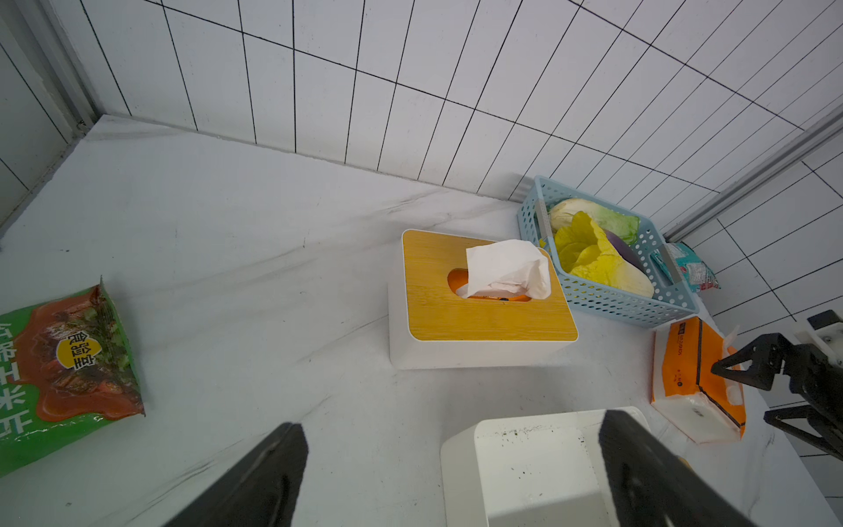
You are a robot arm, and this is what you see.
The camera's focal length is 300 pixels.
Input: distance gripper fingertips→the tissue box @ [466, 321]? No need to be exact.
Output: Something like 21 centimeters.
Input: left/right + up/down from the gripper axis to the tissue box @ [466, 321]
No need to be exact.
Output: Move 3 centimeters to the right and 10 centimeters down.
